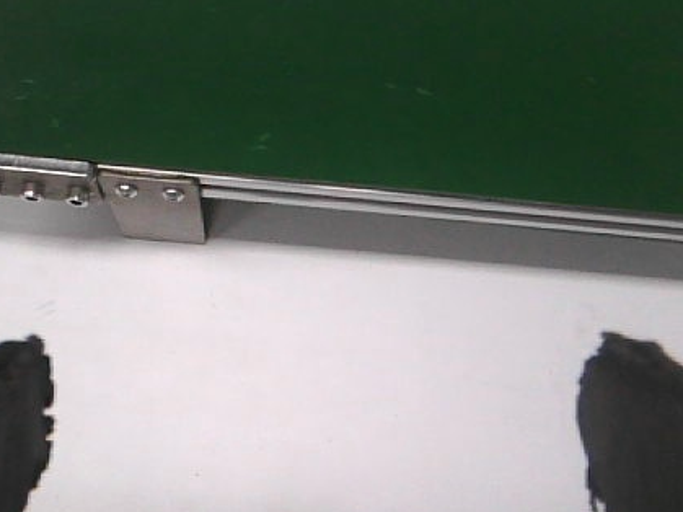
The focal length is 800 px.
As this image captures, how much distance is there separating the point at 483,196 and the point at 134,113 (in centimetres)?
12.2

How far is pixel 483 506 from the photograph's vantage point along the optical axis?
12.31 inches

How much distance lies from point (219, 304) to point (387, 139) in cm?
10.0

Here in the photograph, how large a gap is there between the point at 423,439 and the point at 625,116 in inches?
5.61

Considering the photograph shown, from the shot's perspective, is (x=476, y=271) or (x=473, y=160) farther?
(x=476, y=271)

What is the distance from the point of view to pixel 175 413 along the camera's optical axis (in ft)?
1.014

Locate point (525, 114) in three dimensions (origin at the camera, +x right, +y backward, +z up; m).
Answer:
(0.065, -0.283, 0.050)

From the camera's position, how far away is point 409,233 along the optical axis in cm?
34.0

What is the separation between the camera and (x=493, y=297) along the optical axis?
0.336m

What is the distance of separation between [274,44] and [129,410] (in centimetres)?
14.8

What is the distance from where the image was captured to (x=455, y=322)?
0.331m

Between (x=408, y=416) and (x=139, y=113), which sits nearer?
(x=139, y=113)

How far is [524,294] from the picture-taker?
338mm

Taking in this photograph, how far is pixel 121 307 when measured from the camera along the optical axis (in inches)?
12.51

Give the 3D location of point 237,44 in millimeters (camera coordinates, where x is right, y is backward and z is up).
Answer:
(-37, -279, 75)

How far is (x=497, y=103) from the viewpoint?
28.3 centimetres

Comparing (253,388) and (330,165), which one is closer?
(330,165)

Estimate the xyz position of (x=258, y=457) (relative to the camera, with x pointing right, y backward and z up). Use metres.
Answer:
(-0.032, -0.308, -0.076)

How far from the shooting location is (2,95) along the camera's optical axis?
264 millimetres

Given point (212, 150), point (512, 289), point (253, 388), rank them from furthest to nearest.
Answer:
point (512, 289), point (253, 388), point (212, 150)

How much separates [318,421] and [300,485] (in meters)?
0.024

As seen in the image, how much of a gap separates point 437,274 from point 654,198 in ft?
0.304

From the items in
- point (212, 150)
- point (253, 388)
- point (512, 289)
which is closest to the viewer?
point (212, 150)
